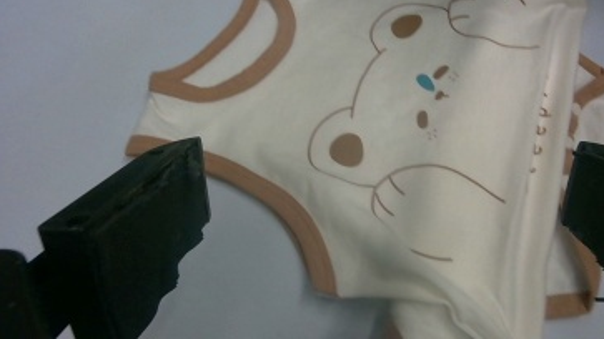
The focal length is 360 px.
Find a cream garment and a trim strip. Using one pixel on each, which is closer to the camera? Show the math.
Cream garment: at (378, 115), depth ≈ 23.2 cm
Trim strip: at (227, 170), depth ≈ 20.9 cm
Depths: 20.9 < 23.2
Answer: trim strip
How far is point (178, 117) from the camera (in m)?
0.228
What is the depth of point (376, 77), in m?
0.247
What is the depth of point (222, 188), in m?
0.205
